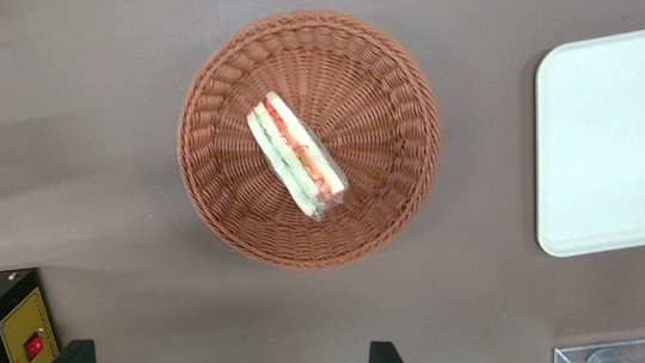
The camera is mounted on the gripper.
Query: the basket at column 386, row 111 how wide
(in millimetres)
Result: 291 millimetres
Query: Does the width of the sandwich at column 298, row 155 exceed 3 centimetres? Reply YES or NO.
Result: YES
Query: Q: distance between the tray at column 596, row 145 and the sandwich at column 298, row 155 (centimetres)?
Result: 37.9 centimetres
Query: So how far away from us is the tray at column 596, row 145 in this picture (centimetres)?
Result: 56.2 centimetres
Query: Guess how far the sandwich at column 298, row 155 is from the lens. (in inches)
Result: 19.0 inches
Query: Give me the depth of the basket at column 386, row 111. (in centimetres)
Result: 54.5 centimetres
